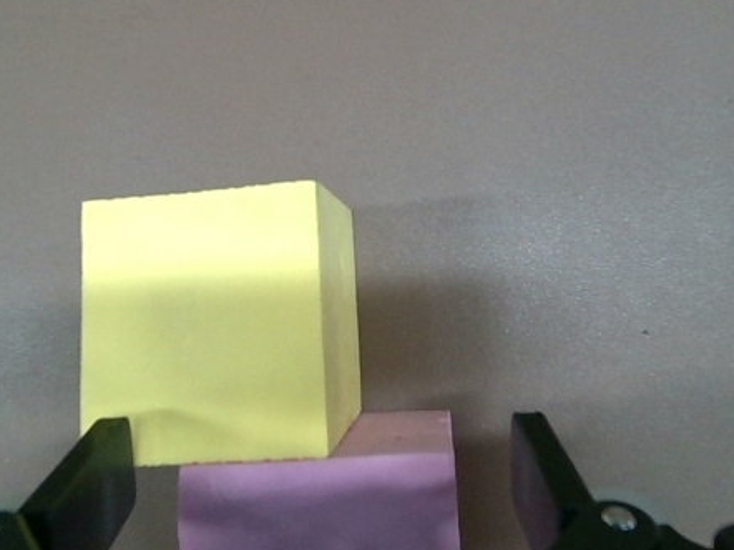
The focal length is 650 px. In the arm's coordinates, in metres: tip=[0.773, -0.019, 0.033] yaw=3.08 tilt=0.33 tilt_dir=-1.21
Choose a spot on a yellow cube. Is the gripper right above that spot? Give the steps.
Yellow cube: pixel (220, 314)
Spot straight below the gripper: (323, 426)
Gap right in the picture ≈ -0.020 m
Gap up in the picture ≈ 0.029 m
Picture right, in the arm's axes = (cos(yaw), sin(yaw)) = (cos(3.08), sin(3.08)) = (-0.998, 0.062)
Picture up, in the arm's axes = (-sin(yaw), cos(yaw)) = (-0.062, -0.998)
Move = gap right × picture right + gap up × picture up = -0.020 × (-0.998, 0.062) + 0.029 × (-0.062, -0.998) = (0.018, -0.030) m
Target = tip + move = (0.773, -0.019) + (0.018, -0.030) = (0.791, -0.049) m
Length of the move = √(0.018² + (-0.030)²) = 0.035 m
Lined up (within 0.02 m)? 0.035 ≥ 0.02, so no
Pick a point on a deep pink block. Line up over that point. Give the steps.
Deep pink block: pixel (364, 517)
Spot straight below the gripper: (323, 426)
Gap right in the picture ≈ 0.013 m
Gap up in the picture ≈ -0.015 m
Picture right, in the arm's axes = (cos(yaw), sin(yaw)) = (cos(3.08), sin(3.08)) = (-0.998, 0.062)
Picture up, in the arm's axes = (-sin(yaw), cos(yaw)) = (-0.062, -0.998)
Move = gap right × picture right + gap up × picture up = 0.013 × (-0.998, 0.062) + (-0.015) × (-0.062, -0.998) = (-0.012, 0.016) m
Target = tip + move = (0.773, -0.019) + (-0.012, 0.016) = (0.761, -0.003) m
Length of the move = √((-0.012)² + 0.016²) = 0.02000 m
Lined up to begin with (within 0.02 m)? 0.02000 ≥ 0.02, so no
